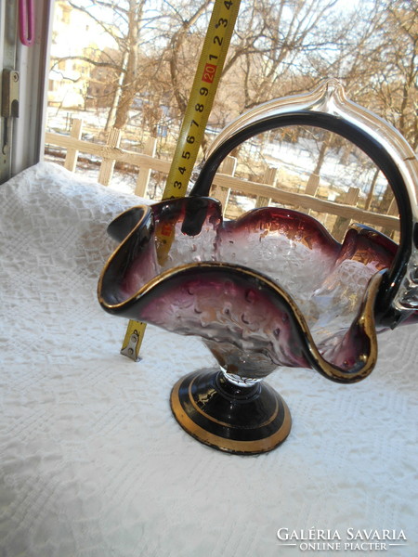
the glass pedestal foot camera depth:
0.446 meters
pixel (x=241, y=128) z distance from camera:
0.450 meters
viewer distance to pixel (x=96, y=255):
0.627 meters
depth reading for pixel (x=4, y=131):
0.647 meters
